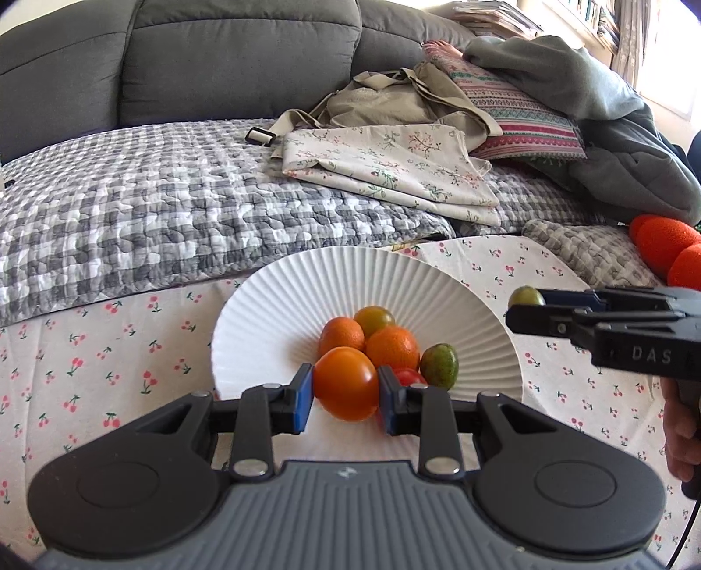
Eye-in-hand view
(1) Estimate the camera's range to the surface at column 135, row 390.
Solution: about 192mm
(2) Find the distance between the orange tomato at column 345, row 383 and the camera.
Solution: about 133mm
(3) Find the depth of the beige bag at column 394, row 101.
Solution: about 564mm
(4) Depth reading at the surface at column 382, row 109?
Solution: about 547mm
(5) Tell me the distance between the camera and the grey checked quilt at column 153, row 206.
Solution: about 275mm
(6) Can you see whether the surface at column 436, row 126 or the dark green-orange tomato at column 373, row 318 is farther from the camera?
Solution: the surface at column 436, row 126
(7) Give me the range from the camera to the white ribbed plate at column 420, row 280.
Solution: about 281mm
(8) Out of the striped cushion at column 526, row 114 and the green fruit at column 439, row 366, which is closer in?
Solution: the green fruit
